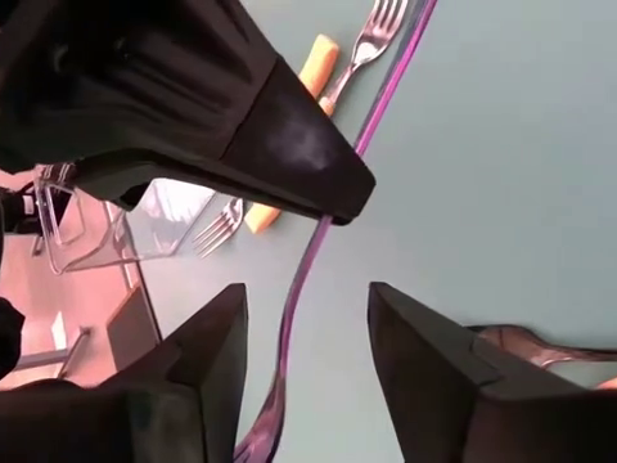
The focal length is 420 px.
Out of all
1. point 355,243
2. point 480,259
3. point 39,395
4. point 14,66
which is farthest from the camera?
point 355,243

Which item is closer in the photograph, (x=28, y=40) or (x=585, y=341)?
(x=28, y=40)

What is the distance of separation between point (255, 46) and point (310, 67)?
0.194 metres

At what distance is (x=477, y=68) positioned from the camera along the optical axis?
0.216 m

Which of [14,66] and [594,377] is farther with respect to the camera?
[594,377]

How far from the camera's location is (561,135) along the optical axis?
0.192m

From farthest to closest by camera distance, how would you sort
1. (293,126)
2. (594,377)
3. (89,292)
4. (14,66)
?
1. (89,292)
2. (594,377)
3. (293,126)
4. (14,66)

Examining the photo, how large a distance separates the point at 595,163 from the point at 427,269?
0.091 metres

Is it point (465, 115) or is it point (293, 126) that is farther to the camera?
point (465, 115)

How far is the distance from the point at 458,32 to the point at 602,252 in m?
0.127

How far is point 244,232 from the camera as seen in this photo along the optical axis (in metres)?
0.350

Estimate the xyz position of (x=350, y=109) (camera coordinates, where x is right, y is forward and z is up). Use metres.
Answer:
(0.026, 0.272, 0.078)

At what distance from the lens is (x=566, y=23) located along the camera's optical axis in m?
0.190

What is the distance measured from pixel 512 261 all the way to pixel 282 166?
152 mm

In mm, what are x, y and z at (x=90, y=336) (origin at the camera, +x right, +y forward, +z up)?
(-1321, 2421, -636)

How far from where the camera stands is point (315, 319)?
0.295 metres

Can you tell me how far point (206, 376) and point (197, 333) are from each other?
15 millimetres

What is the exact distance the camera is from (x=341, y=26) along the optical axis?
0.276 metres

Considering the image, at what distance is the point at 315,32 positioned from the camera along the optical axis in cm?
29.0

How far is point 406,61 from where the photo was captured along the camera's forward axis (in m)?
0.242

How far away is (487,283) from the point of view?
0.214 metres

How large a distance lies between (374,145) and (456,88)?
56 mm

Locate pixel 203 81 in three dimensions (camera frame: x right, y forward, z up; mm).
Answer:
(-24, 93, 34)
